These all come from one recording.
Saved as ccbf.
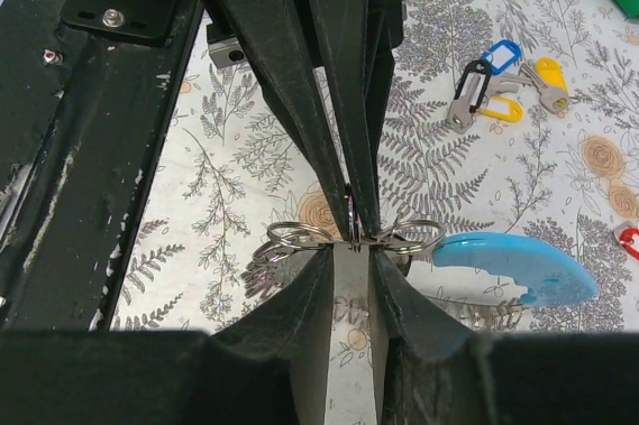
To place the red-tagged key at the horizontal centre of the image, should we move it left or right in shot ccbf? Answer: left
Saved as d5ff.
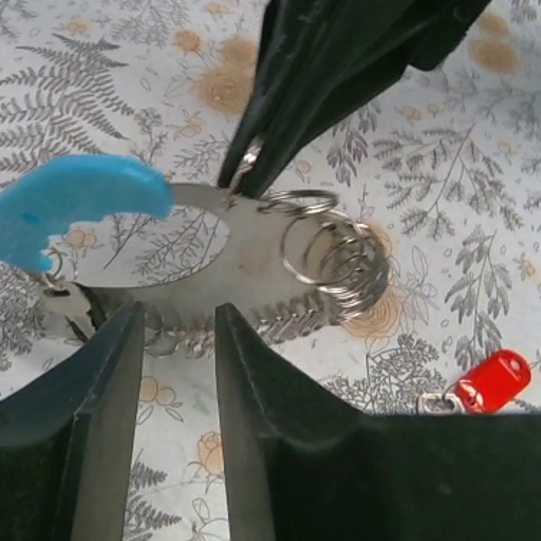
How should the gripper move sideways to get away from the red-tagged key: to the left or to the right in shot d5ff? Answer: left
